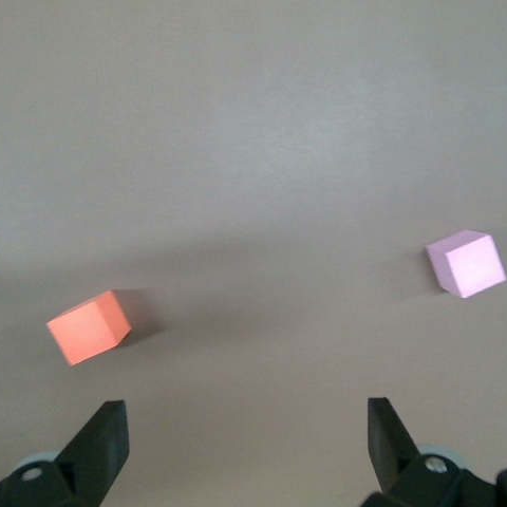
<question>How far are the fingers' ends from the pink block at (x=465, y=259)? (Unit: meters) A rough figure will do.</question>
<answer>0.41</answer>
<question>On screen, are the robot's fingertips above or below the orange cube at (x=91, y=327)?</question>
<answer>below</answer>
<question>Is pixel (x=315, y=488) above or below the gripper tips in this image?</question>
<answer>below</answer>
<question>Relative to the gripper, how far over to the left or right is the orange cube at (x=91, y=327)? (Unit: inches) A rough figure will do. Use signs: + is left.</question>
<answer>8</answer>
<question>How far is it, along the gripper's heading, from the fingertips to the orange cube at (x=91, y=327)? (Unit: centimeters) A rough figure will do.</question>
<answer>31</answer>
